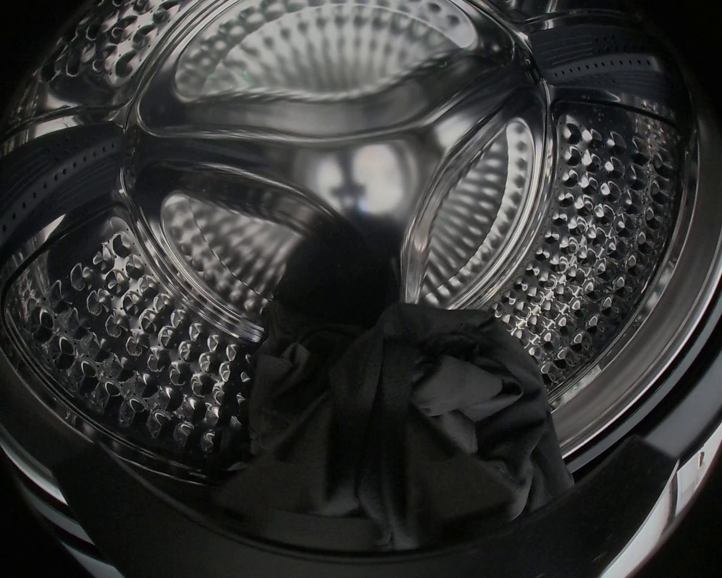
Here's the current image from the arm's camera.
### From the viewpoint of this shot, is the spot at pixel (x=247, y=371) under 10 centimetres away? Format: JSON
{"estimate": false}

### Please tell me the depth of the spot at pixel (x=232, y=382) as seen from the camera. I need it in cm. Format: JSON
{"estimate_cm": 20.0}

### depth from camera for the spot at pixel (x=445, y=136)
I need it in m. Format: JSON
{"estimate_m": 0.131}

